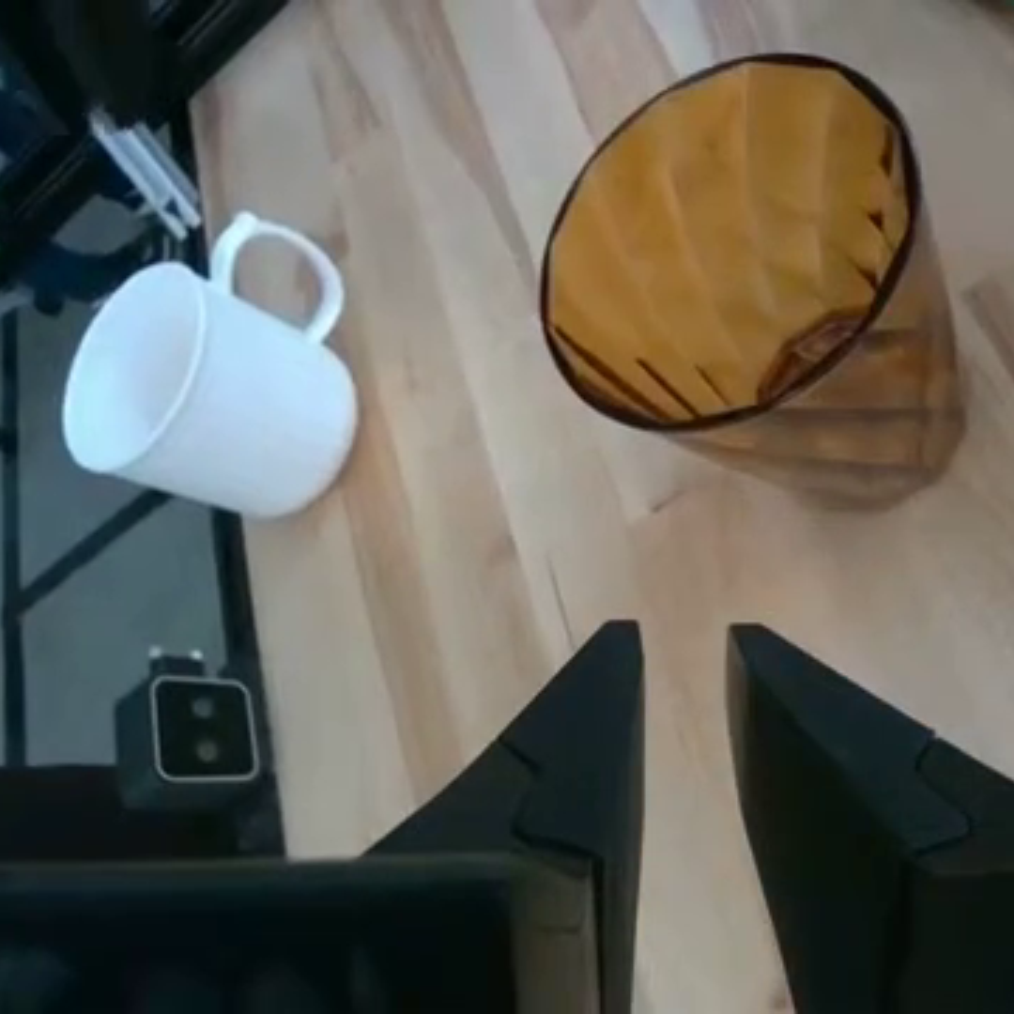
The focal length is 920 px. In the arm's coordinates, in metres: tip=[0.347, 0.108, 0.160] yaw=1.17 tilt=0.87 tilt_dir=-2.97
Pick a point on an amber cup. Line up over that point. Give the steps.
Amber cup: at (745, 291)
Where the gripper would land: (1007, 756)
Offset right in the image ≈ -0.046 m
Offset up in the image ≈ 0.132 m
Image right, in the arm's axes = (cos(yaw), sin(yaw)) = (cos(1.17), sin(1.17)) = (0.390, 0.921)
Image up, in the arm's axes = (-sin(yaw), cos(yaw)) = (-0.921, 0.390)
Move = offset right × image right + offset up × image up = -0.046 × (0.390, 0.921) + 0.132 × (-0.921, 0.390) = (-0.140, 0.009) m
New position = tip + move = (0.347, 0.108) + (-0.140, 0.009) = (0.207, 0.117) m
Distance to move = √((-0.140)² + 0.009²) = 0.140 m
Already lined up (within 0.02 m)? 0.140 ≥ 0.02, so no
